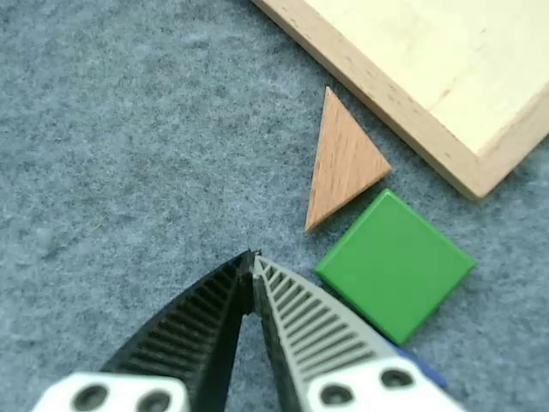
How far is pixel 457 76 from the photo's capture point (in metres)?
0.125

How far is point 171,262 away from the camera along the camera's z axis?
5.30 inches

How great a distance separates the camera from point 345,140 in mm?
121

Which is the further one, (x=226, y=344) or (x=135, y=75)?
(x=135, y=75)

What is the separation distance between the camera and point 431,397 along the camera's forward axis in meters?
0.067

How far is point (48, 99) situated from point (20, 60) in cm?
2.1

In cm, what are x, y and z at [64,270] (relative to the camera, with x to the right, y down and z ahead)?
(-7.5, 2.3, 13.9)

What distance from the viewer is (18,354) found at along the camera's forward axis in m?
0.139

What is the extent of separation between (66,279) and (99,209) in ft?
0.090

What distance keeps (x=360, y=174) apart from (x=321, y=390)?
0.224 feet

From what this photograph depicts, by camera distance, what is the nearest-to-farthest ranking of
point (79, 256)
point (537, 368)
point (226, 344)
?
point (226, 344)
point (537, 368)
point (79, 256)

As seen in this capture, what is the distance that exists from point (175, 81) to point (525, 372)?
0.149m

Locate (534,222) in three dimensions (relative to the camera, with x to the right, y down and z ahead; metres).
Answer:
(0.081, 0.005, 0.121)

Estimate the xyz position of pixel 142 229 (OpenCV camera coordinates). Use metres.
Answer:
(-0.046, 0.008, 0.137)

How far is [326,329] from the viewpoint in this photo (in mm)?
89

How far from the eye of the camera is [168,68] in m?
0.140

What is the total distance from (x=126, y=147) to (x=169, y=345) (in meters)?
0.080

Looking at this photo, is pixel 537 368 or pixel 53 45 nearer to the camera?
pixel 537 368

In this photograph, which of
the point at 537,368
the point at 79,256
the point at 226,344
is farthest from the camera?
the point at 79,256

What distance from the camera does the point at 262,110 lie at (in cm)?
13.4

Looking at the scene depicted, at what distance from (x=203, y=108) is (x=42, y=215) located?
71 millimetres

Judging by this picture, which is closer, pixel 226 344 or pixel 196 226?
pixel 226 344

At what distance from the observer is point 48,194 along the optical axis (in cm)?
14.2
